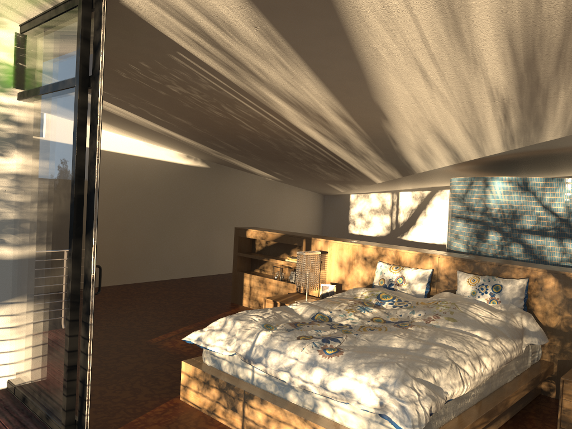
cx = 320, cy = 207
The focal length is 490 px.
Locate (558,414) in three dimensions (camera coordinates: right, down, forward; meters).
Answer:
(1.56, 1.36, 3.24)

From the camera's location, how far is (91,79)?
2.73 metres

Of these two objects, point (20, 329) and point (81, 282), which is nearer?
point (81, 282)

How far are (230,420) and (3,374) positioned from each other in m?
1.66

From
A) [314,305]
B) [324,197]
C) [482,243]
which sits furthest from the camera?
[324,197]

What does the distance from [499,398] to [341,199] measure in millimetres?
7163

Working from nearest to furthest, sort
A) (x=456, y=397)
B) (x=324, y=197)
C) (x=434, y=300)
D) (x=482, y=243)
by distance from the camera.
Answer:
(x=456, y=397) → (x=434, y=300) → (x=482, y=243) → (x=324, y=197)

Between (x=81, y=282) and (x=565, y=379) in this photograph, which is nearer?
(x=81, y=282)

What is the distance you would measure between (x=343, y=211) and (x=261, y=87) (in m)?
6.29

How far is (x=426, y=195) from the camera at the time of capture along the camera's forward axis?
345 inches

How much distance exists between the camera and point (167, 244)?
7619 millimetres

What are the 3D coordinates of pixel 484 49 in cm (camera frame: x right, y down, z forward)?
(87, -84, 264)

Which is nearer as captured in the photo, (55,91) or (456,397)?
(456,397)

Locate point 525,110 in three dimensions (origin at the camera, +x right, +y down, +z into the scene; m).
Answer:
(1.44, -0.67, 3.46)

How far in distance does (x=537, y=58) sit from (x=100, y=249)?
6.10 m

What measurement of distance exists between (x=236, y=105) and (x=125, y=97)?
1190 mm

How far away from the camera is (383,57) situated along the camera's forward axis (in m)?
2.94

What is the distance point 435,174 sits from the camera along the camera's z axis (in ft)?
21.3

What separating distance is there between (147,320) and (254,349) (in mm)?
2758

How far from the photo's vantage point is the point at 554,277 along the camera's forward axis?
3.78 metres

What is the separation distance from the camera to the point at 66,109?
2.82 m

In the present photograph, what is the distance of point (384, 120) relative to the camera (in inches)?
166

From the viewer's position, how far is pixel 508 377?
330 cm
